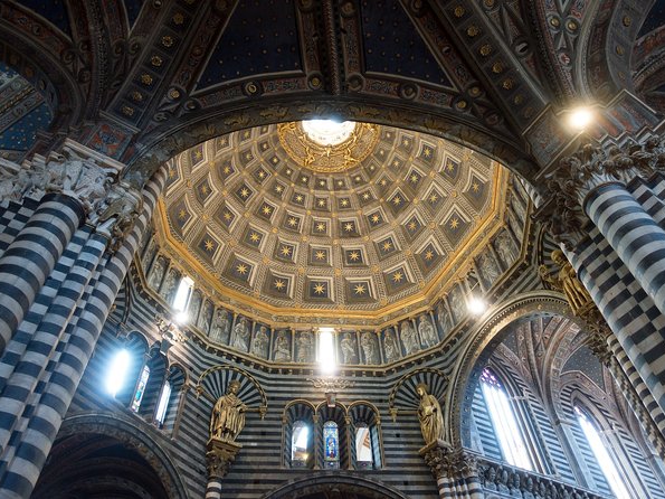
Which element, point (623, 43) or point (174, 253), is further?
point (174, 253)

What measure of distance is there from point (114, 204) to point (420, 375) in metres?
13.9

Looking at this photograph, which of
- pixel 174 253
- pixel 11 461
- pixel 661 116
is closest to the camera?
pixel 11 461

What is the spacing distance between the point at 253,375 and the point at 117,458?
557 cm

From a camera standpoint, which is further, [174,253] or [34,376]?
[174,253]

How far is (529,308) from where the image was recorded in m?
17.3

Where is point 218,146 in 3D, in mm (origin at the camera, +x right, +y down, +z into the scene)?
(-4990, -4523, 22186)

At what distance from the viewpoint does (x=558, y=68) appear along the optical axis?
40.3 feet

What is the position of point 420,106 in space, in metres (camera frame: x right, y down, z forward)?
(2.41, -3.88, 13.86)

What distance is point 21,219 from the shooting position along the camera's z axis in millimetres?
8924

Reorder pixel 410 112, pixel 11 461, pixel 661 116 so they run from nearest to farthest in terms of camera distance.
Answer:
pixel 11 461
pixel 661 116
pixel 410 112

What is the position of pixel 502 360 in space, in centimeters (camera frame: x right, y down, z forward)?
(755, 494, 2263)

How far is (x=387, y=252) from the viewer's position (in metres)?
24.2

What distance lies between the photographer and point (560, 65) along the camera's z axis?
12287 millimetres

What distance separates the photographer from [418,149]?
23.7 m

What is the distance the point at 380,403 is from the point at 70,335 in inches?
528

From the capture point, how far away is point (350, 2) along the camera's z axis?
43.0 ft

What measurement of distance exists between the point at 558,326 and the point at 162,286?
54.8 feet

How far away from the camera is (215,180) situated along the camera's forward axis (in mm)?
22372

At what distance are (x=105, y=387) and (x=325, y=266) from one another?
11878 mm

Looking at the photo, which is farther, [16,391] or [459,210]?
[459,210]

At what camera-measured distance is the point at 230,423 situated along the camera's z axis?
17087 mm

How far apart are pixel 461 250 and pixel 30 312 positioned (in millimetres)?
17078
